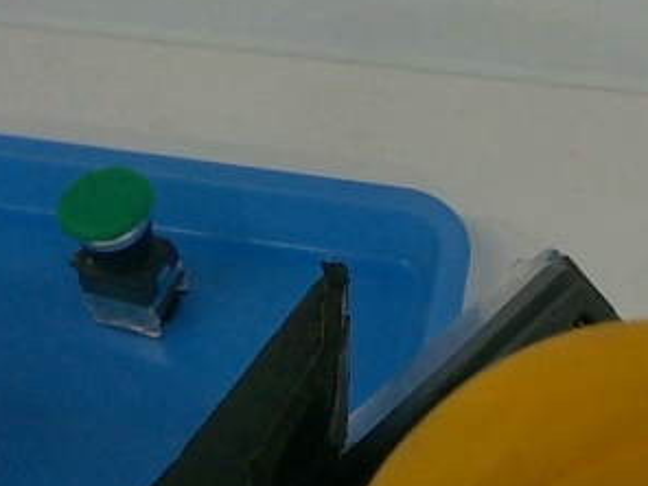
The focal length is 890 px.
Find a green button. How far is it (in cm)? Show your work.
Location: (106, 202)
Opposite edges: (60, 220), (151, 189)
Span in pixels = √((151 - 60)² + (220 - 189)²) = 96 px
Physical span ≈ 3.6 cm
Depth = focal length · physical span / span in pixels = 890 · 3.6 / 96 = 33.4 cm
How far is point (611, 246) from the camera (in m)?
0.446
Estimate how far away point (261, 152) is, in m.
0.490
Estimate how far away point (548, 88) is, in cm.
53.9
